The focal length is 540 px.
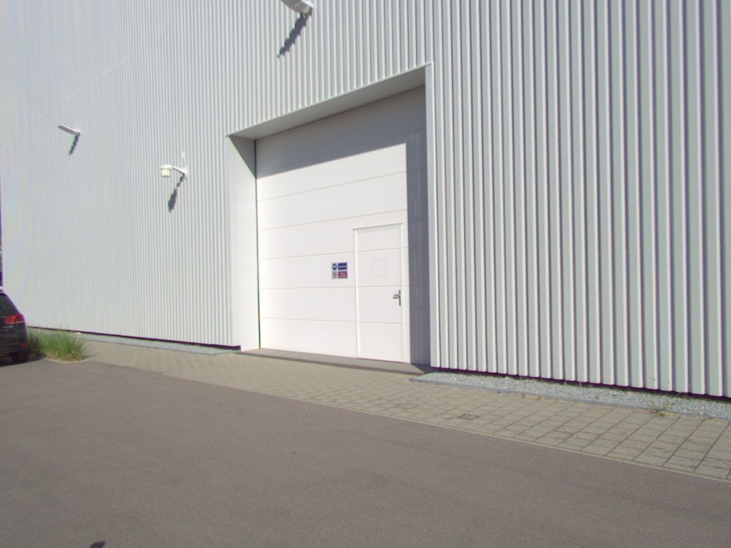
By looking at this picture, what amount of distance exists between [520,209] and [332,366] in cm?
423

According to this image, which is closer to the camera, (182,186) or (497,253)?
(497,253)

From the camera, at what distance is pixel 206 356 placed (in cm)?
1099

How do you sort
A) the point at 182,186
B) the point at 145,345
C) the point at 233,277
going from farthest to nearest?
1. the point at 145,345
2. the point at 182,186
3. the point at 233,277

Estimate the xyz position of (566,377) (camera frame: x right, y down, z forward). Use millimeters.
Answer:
(2388, 1199, 6407)

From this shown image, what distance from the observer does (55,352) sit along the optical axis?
10.9 m

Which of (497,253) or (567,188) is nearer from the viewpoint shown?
(567,188)

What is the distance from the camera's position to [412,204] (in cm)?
876

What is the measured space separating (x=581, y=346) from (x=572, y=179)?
6.28 ft

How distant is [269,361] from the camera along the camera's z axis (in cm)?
1023

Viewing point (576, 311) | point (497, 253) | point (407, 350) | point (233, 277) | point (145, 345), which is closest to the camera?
point (576, 311)

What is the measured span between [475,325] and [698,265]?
106 inches

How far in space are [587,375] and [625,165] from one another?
232cm

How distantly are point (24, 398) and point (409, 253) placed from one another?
5.97m

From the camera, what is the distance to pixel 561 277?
6.47 m

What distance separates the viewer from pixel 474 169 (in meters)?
7.28

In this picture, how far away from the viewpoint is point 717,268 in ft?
17.7

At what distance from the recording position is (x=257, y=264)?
11557 mm

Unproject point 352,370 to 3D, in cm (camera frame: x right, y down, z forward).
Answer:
(-20, 157, 900)

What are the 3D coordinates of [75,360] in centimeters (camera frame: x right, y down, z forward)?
(-577, 168, 1082)

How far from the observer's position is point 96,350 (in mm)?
13040

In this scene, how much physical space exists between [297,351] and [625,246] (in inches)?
260
